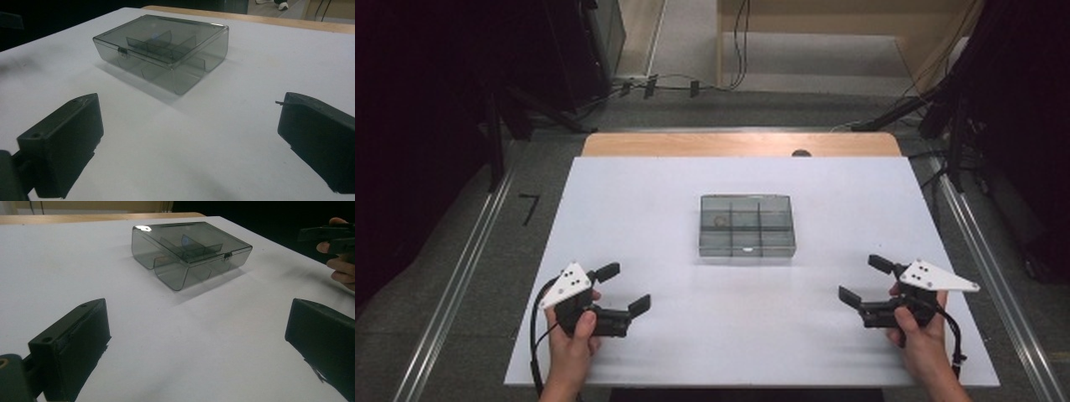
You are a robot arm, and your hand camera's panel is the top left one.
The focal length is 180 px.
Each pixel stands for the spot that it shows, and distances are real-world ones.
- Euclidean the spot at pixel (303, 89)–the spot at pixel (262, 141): 4 in
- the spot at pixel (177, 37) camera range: 13 in
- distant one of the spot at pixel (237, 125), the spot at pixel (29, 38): the spot at pixel (29, 38)
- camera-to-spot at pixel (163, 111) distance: 9 in
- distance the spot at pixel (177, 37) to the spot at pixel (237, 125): 8 in
